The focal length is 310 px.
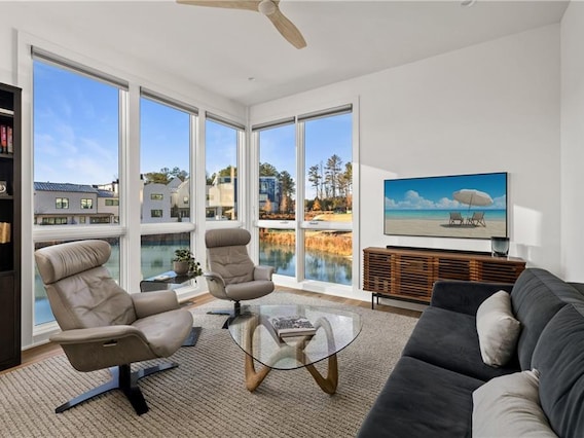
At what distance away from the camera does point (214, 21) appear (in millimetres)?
2907

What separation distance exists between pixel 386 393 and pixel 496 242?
264 cm

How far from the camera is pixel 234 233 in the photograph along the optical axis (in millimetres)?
3914

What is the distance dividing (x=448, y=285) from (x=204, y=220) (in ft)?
11.0

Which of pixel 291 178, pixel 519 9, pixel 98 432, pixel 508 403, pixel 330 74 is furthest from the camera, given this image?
pixel 291 178

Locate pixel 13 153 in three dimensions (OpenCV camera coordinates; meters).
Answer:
(-2.23, -0.52, 2.38)

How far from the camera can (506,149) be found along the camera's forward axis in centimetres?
342

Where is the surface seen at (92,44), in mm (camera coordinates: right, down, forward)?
(-2121, -1846, 3179)

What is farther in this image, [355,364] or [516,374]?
[355,364]

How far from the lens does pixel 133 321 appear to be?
92.6 inches

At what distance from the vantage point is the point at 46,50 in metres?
2.82

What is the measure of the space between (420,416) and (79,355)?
177cm

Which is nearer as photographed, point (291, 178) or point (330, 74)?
point (330, 74)

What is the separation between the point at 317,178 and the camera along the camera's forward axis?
485 cm

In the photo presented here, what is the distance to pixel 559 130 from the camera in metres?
3.17

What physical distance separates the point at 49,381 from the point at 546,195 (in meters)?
4.68

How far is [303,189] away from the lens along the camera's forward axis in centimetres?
497

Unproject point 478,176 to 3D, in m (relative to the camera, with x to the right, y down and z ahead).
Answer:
(2.08, -0.48, 3.54)

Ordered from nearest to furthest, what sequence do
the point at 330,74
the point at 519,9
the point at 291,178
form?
the point at 519,9 → the point at 330,74 → the point at 291,178

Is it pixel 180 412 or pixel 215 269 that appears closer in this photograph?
pixel 180 412

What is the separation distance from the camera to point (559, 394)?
1.03m

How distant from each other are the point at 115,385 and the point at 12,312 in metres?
1.12

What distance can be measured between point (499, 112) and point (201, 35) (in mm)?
3286
